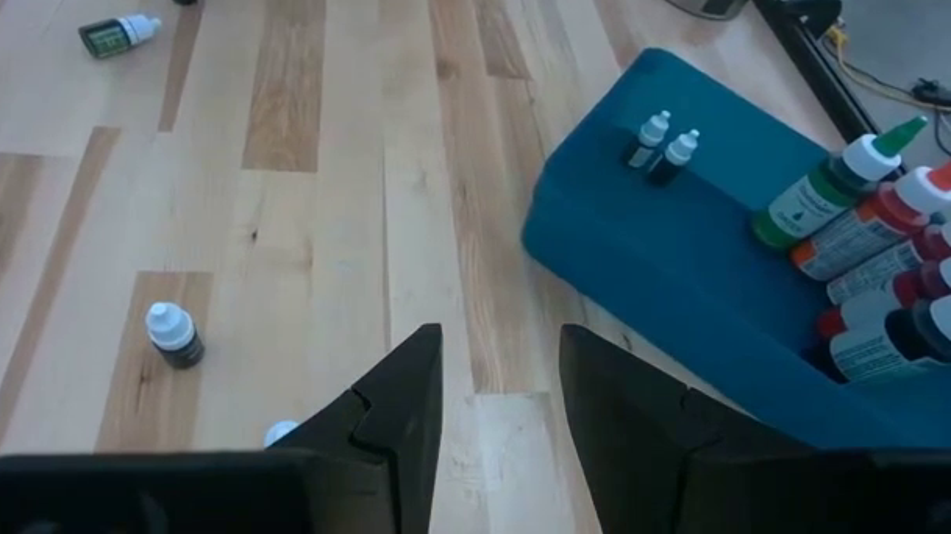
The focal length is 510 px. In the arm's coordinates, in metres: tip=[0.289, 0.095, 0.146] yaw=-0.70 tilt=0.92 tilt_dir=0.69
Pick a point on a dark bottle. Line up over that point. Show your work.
Dark bottle: pixel (897, 347)
Where the gripper would land: (396, 465)
Gap right in the picture ≈ 0.263 m
Gap up in the picture ≈ 0.059 m
Picture right, in the arm's axes = (cos(yaw), sin(yaw)) = (cos(-0.70), sin(-0.70)) = (0.765, -0.644)
Picture up, in the arm's axes = (-sin(yaw), cos(yaw)) = (0.644, 0.765)
Move = gap right × picture right + gap up × picture up = 0.263 × (0.765, -0.644) + 0.059 × (0.644, 0.765) = (0.239, -0.124) m
Target = tip + move = (0.289, 0.095) + (0.239, -0.124) = (0.528, -0.029) m
Length of the move = √(0.239² + (-0.124)²) = 0.269 m
Lined up before moving (within 0.02 m)? 0.269 ≥ 0.02, so no
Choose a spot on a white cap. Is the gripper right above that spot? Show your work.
White cap: pixel (167, 320)
Where the gripper would land: (396, 465)
Gap right in the picture ≈ -0.107 m
Gap up in the picture ≈ 0.048 m
Picture right, in the arm's axes = (cos(yaw), sin(yaw)) = (cos(-0.70), sin(-0.70)) = (0.765, -0.644)
Picture up, in the arm's axes = (-sin(yaw), cos(yaw)) = (0.644, 0.765)
Move = gap right × picture right + gap up × picture up = -0.107 × (0.765, -0.644) + 0.048 × (0.644, 0.765) = (-0.051, 0.106) m
Target = tip + move = (0.289, 0.095) + (-0.051, 0.106) = (0.238, 0.201) m
Length of the move = √((-0.051)² + 0.106²) = 0.118 m
Lined up (within 0.02 m)? 0.118 ≥ 0.02, so no
